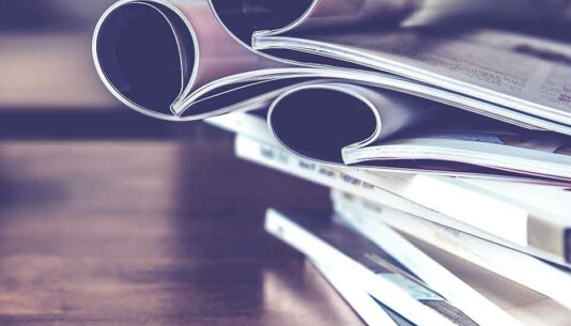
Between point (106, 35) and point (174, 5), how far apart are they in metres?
0.04

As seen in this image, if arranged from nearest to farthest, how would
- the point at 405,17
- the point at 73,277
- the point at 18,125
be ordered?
the point at 73,277
the point at 405,17
the point at 18,125

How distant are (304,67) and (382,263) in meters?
0.10

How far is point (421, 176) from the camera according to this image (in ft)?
1.21

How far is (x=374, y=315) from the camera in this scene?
402mm

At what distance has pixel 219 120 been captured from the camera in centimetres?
49

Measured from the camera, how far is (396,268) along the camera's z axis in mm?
420

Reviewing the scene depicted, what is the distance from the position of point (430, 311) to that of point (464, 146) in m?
0.06

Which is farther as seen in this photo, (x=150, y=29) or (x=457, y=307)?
(x=150, y=29)

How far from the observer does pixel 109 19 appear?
407 millimetres

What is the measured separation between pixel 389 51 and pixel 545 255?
12cm

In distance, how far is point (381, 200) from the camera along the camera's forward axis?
16.4 inches

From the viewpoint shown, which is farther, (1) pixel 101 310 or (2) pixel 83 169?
(2) pixel 83 169

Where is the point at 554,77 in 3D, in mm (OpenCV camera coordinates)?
(137, -44, 494)

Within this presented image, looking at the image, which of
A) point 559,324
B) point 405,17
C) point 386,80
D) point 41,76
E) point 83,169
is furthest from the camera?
point 41,76

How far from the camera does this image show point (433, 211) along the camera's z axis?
38cm

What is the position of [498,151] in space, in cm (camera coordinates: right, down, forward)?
(8, 0, 37)

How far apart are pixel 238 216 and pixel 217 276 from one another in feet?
0.43

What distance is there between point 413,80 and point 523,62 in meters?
0.16

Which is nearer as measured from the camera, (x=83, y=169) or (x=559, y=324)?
(x=559, y=324)

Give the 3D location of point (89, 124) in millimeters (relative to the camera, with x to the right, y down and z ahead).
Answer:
(-207, -41, 1006)

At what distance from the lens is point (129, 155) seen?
0.78m

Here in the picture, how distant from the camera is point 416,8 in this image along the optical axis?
57 centimetres
